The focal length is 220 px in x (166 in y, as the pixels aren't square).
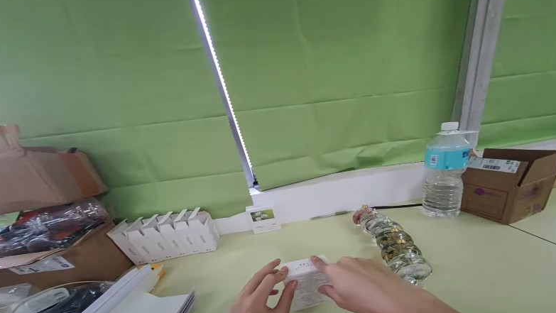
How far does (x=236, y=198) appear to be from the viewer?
0.597 meters

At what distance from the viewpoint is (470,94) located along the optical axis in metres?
0.643

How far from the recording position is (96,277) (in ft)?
1.615

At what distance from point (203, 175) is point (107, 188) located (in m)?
0.256

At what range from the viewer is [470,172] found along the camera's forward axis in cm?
52.0

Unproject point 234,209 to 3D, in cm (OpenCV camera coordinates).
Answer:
(-11.9, 19.4, 59.6)

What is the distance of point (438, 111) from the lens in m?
0.713

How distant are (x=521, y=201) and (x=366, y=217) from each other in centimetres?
34.6

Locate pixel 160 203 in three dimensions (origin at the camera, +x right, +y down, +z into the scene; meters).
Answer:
(-0.312, 0.169, 0.602)

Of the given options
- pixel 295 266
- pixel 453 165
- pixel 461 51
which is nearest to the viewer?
pixel 295 266

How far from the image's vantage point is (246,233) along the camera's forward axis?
1.996ft

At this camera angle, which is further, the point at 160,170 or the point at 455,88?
the point at 455,88

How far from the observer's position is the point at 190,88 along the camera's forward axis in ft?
1.813

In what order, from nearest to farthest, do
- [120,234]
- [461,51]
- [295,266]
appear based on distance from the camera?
1. [295,266]
2. [120,234]
3. [461,51]

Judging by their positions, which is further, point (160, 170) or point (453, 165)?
point (160, 170)

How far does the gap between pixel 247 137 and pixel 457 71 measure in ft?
2.141

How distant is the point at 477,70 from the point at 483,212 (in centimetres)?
50.9

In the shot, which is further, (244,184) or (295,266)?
(244,184)

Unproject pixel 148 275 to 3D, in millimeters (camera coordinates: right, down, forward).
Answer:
(-248, 302, 404)

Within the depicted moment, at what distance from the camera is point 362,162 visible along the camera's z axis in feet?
2.345

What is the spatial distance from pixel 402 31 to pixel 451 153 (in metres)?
0.426

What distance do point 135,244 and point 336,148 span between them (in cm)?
62.3

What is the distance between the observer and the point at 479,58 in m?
0.614
